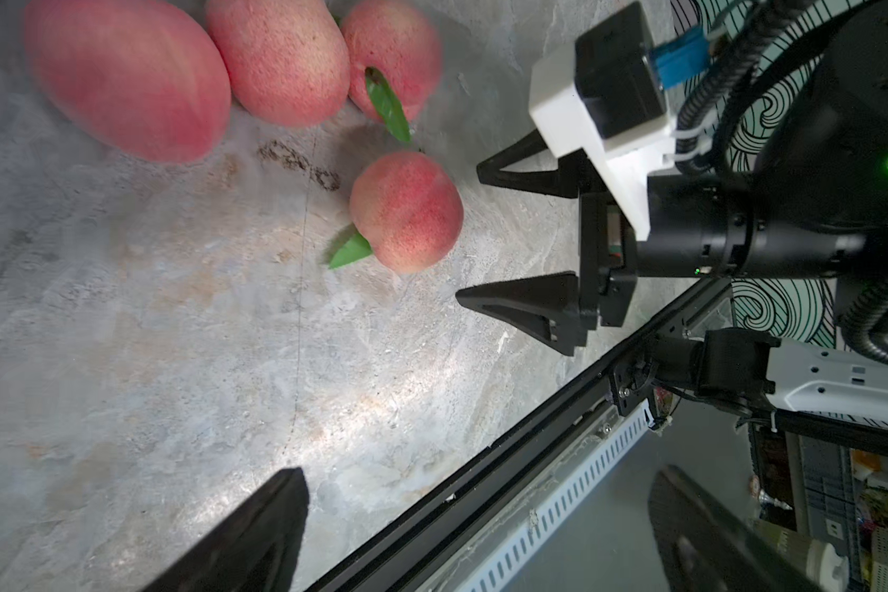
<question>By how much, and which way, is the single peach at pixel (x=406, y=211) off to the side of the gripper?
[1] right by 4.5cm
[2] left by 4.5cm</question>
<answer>[2]</answer>
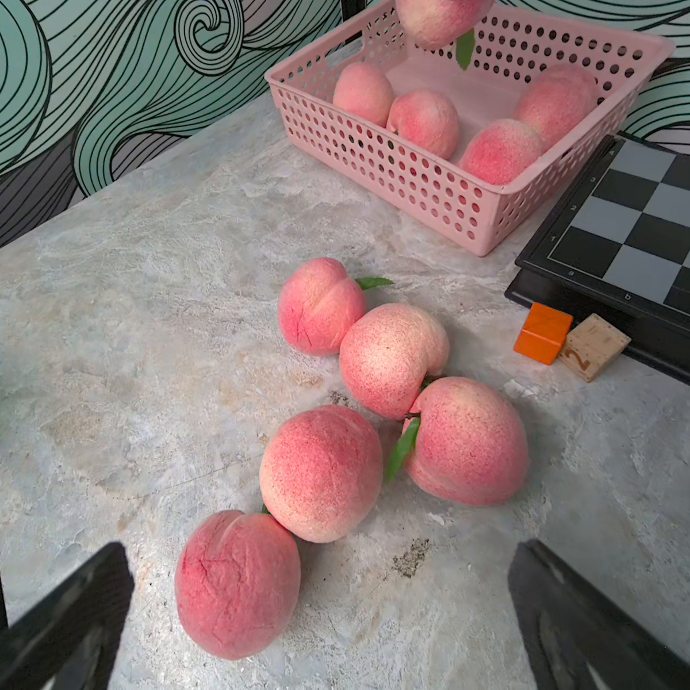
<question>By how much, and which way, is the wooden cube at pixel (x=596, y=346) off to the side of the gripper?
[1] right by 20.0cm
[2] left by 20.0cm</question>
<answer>[1]</answer>
